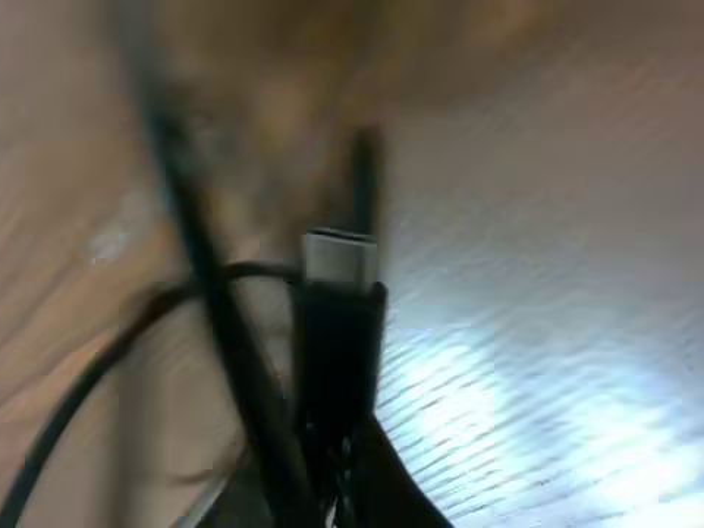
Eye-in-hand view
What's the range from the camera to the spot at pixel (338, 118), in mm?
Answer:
162 mm.
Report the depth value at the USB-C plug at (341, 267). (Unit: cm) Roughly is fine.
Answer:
18 cm.
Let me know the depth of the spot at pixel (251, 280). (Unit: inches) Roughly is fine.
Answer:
7 in.
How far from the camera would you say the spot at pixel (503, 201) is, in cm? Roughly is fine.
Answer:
16 cm.
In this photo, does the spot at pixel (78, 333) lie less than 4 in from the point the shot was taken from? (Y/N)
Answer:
N.
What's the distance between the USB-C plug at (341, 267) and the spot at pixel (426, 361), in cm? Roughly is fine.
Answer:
5 cm.
